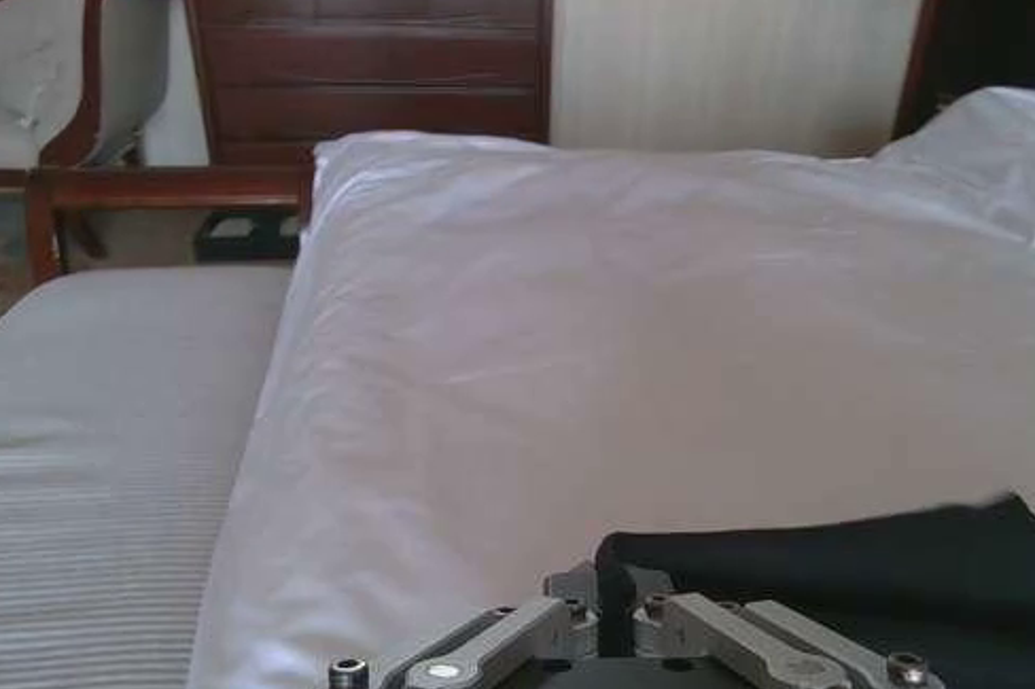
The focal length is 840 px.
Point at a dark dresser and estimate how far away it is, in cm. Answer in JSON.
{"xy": [319, 43], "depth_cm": 263.9}
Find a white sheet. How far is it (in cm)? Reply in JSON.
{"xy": [544, 350], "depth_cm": 76.9}
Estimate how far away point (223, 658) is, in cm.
47.0
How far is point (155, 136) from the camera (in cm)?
303.0
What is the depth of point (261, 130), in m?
2.743
